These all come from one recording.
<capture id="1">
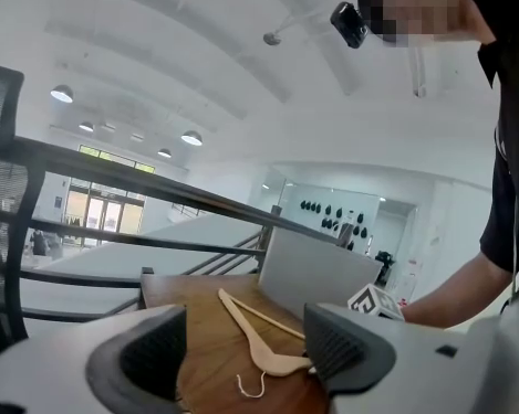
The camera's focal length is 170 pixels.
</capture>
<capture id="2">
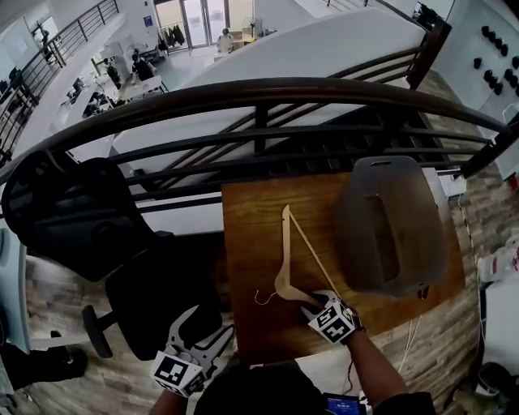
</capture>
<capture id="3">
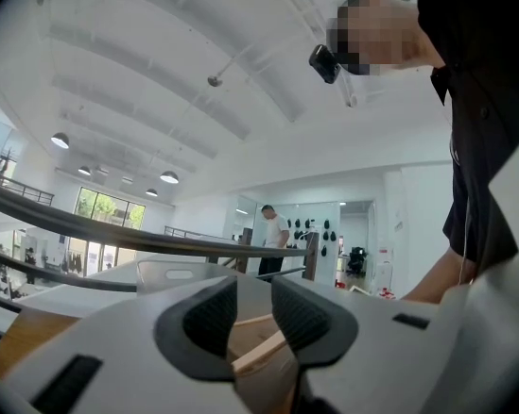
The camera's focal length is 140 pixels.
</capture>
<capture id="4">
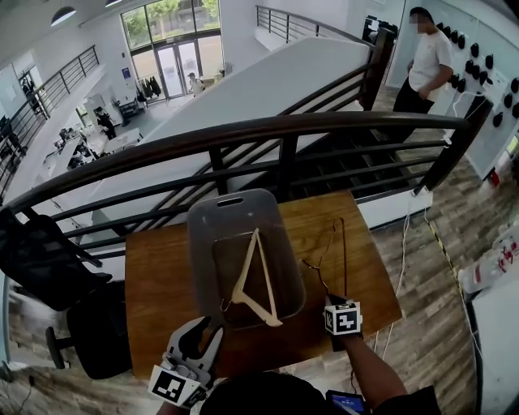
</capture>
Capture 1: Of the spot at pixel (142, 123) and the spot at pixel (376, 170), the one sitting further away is the spot at pixel (142, 123).
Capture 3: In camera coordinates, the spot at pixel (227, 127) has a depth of 3.16 metres.
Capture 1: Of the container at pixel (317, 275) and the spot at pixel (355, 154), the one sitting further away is the spot at pixel (355, 154).
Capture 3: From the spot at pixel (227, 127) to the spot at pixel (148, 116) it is 2.25 metres.
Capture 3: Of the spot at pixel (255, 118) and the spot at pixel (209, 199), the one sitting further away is the spot at pixel (209, 199).
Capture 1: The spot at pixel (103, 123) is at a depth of 3.94 metres.
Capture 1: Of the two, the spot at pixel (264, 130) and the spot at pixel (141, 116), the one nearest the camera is the spot at pixel (264, 130).
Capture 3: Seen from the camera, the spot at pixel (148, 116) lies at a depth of 2.81 metres.
